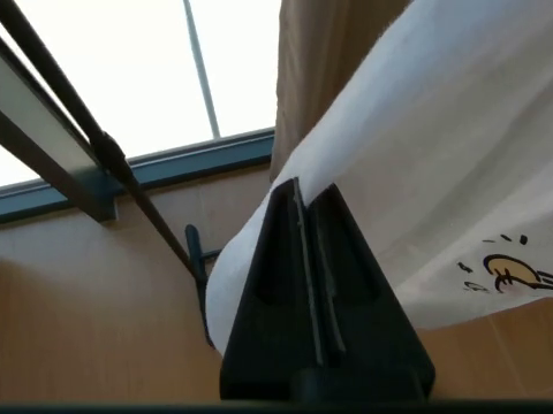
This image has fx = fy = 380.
| the spot at pixel (267, 128) depth | 146.6 cm. |
| the spot at pixel (194, 392) depth value | 111.5 cm. |
| range to the spot at pixel (88, 181) | 115.1 cm. |
| the spot at pixel (173, 381) depth from viewpoint | 112.8 cm. |
| direct distance the spot at pixel (88, 181)–the spot at pixel (267, 128) | 66.9 cm. |
| the spot at pixel (235, 96) distance from lens | 128.3 cm. |
| depth of the spot at pixel (111, 351) | 115.7 cm. |
| the spot at pixel (173, 381) → the spot at pixel (53, 319) length | 43.8 cm. |
